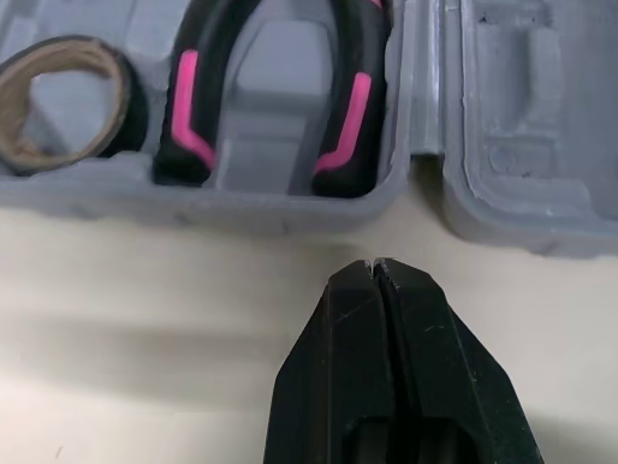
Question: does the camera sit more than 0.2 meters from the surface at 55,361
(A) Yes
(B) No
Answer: B

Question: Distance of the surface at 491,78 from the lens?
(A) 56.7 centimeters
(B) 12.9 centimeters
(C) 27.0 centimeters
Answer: B

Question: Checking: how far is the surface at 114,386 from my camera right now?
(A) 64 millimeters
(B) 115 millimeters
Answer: B

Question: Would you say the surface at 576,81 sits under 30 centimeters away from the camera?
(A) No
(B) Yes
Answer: B

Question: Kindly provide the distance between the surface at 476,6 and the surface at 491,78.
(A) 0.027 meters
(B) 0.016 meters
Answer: A

